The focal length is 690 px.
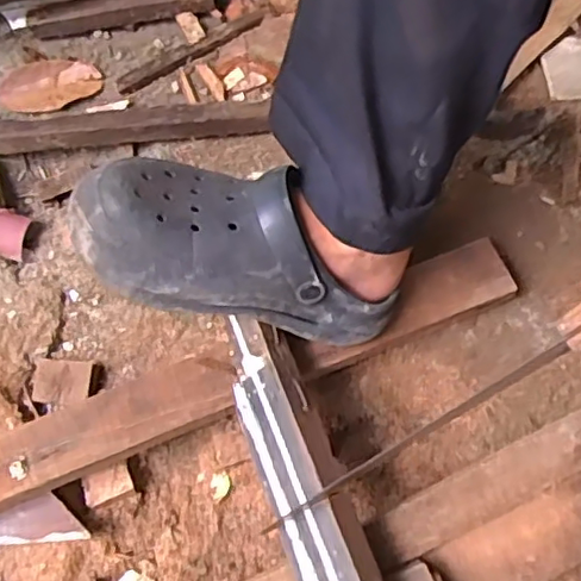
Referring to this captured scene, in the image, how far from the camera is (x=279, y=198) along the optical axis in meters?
0.498

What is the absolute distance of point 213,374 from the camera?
0.587 metres

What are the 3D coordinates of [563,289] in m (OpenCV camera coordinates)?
(0.264, -0.001, 0.679)

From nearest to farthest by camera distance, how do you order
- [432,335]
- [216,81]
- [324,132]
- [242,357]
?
[324,132], [242,357], [432,335], [216,81]

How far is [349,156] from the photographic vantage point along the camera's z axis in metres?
0.476

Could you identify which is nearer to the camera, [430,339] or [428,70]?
[428,70]

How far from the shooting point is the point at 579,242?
688 millimetres

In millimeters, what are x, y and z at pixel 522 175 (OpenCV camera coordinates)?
(236, -117, 714)

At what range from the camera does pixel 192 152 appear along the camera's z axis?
0.711 meters

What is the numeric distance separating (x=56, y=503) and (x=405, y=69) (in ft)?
1.458

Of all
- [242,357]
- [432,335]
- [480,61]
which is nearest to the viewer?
[480,61]

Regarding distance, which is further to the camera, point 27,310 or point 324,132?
point 27,310

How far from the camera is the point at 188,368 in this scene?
58.8 centimetres

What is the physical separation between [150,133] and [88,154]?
0.075 metres

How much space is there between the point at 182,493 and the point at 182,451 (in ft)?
0.121

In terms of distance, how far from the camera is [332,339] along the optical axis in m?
0.572

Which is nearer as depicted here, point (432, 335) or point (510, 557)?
point (510, 557)

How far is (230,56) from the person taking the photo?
2.449ft

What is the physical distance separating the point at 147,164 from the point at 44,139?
229 mm

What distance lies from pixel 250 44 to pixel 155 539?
1.670 ft

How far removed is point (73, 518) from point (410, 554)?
0.910 ft

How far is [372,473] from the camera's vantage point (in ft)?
2.027

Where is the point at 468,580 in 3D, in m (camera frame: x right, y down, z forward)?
(0.139, 0.227, 0.549)
